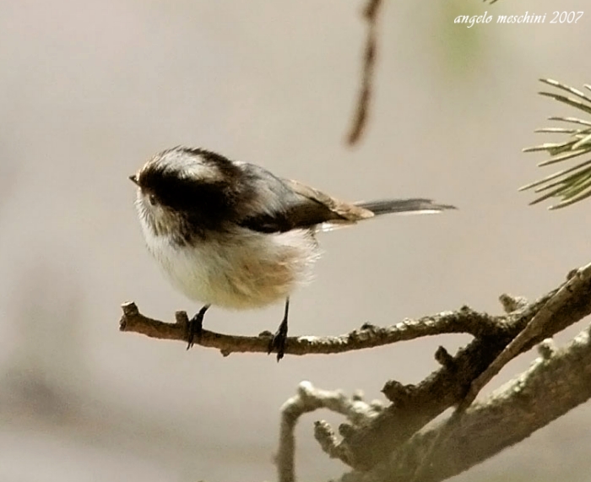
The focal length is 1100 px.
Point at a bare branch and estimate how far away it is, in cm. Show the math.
Pixel: (318, 343)
Opposite edges: (122, 329), (504, 329)
Apparent size = 504 - 122 = 382 px
True size ≈ 10.2 cm
Depth = focal length · true size / apparent size = 1100 · 10.2 / 382 = 29.4 cm
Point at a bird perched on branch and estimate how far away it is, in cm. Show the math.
Pixel: (239, 230)
Opposite edges: (140, 219), (452, 207)
Apparent size = √((452 - 140)² + (219 - 207)²) = 312 px
True size ≈ 9.3 cm
Depth = focal length · true size / apparent size = 1100 · 9.3 / 312 = 32.8 cm
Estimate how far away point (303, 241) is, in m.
0.35
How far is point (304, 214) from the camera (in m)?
0.37
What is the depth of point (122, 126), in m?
0.44
